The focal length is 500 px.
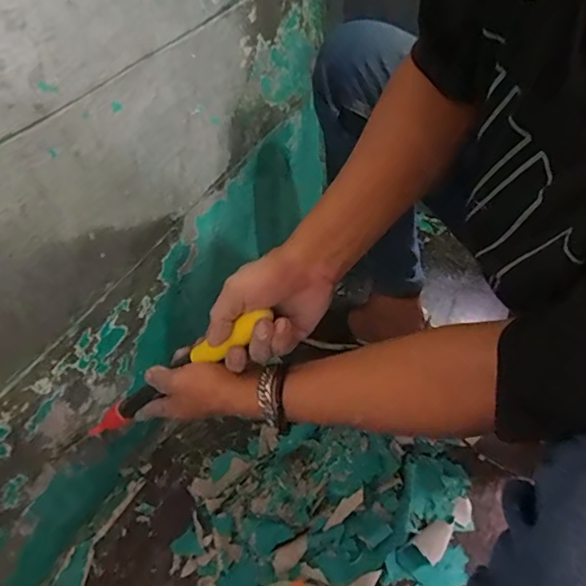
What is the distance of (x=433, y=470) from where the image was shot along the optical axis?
26.83 inches

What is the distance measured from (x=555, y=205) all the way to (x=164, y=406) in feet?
1.26

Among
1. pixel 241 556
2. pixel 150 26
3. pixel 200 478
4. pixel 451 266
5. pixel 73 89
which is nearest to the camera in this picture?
pixel 73 89

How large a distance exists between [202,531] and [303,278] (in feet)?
1.35

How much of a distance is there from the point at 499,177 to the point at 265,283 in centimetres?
19.4

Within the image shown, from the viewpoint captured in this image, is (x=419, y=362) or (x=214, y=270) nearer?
(x=419, y=362)

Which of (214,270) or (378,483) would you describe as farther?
(214,270)

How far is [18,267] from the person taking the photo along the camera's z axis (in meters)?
0.46

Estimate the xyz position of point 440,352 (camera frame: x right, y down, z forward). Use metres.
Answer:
(0.106, 0.043, 0.358)

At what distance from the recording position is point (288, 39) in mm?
747

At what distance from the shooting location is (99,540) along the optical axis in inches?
25.81

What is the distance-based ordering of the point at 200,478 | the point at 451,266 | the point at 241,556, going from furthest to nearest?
the point at 451,266, the point at 200,478, the point at 241,556

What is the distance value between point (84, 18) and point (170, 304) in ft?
1.17

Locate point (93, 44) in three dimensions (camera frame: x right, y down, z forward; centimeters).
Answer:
(-18.3, -22.8, 45.5)

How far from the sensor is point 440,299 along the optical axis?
0.91 m

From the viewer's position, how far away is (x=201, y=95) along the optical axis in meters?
0.61

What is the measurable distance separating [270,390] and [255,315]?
0.07 m

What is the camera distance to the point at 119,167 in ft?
1.73

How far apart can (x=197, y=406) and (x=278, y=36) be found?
21.51 inches

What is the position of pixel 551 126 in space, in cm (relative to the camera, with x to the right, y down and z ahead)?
(15.5, -10.0, 29.6)

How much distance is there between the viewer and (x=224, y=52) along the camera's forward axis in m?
0.62

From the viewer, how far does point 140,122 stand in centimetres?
53.7

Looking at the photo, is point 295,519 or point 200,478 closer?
point 295,519
